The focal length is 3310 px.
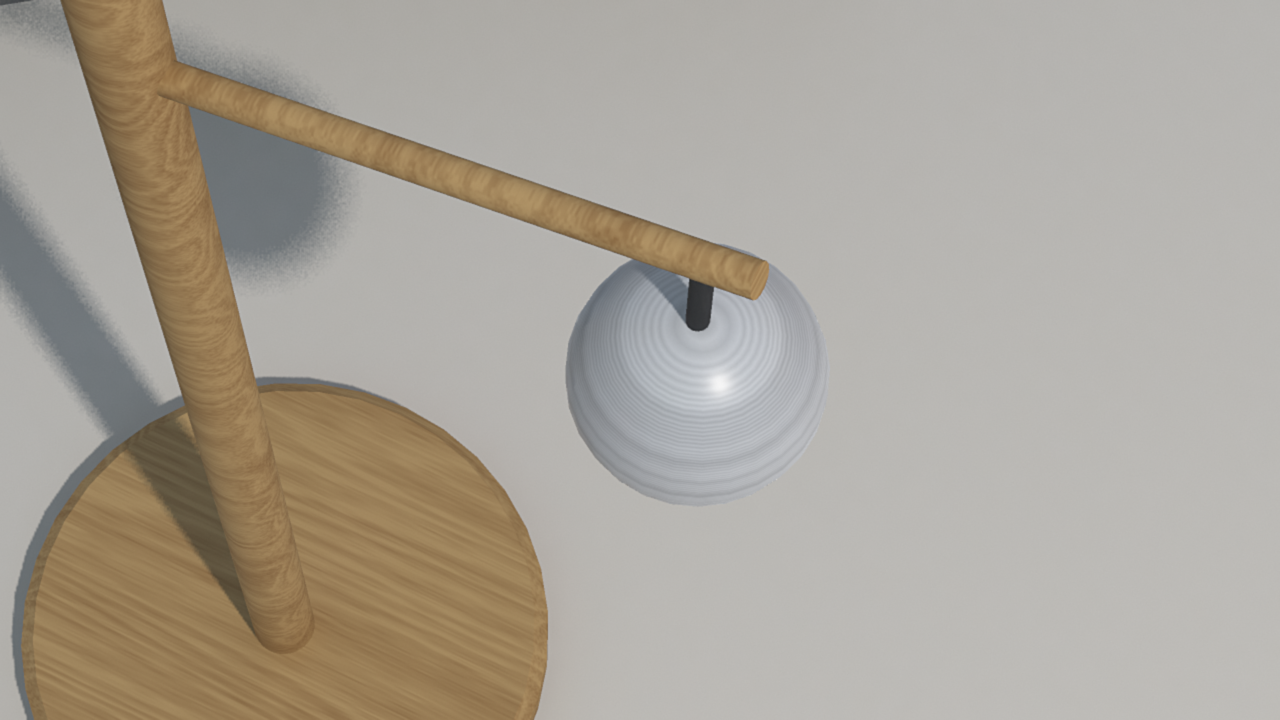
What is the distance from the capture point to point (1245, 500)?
75.8 cm

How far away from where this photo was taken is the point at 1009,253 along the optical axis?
77.9 cm

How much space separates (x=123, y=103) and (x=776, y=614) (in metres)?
0.314

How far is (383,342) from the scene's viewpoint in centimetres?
76.7

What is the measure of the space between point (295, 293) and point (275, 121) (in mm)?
317

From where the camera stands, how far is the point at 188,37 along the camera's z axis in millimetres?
794

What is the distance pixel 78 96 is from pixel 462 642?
6.62 inches

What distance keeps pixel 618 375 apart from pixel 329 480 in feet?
0.960

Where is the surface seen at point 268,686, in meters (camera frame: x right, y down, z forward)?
(-0.081, 0.071, 0.723)

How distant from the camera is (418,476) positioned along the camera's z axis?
74.1 cm

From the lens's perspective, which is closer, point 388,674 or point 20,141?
point 388,674

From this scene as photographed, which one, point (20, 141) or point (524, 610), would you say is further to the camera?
point (20, 141)

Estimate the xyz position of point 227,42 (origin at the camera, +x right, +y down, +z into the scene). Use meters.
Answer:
(-0.099, -0.076, 0.794)

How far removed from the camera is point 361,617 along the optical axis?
729 mm

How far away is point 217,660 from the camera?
725mm

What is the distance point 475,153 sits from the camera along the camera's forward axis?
785mm

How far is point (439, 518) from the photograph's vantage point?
2.419 feet

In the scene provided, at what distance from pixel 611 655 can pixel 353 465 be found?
7.2 cm

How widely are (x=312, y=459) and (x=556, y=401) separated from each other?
0.195 ft

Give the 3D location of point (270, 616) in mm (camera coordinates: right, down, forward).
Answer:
(-78, 54, 699)
